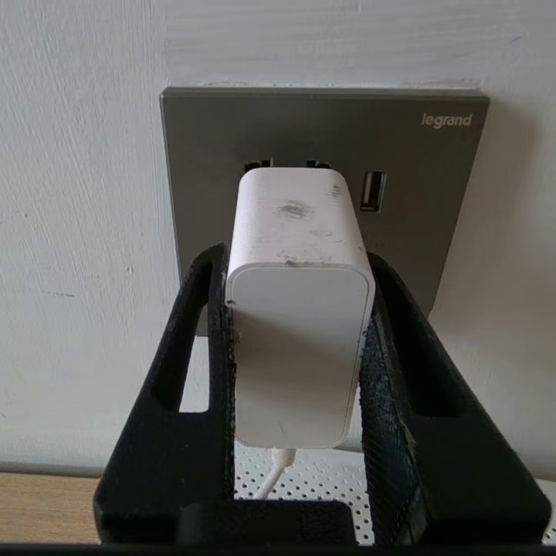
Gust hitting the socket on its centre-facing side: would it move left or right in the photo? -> right
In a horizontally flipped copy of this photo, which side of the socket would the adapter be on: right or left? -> right
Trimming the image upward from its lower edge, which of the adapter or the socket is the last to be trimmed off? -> the socket
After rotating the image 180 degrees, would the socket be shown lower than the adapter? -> yes
